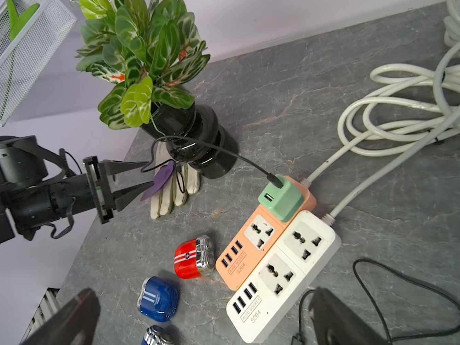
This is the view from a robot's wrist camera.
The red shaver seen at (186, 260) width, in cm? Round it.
7
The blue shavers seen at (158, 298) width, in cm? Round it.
7
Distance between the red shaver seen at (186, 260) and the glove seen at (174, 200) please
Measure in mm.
138
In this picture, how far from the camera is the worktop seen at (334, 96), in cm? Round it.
36
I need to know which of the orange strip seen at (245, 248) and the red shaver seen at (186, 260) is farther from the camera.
red shaver
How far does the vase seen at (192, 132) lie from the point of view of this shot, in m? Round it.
0.37
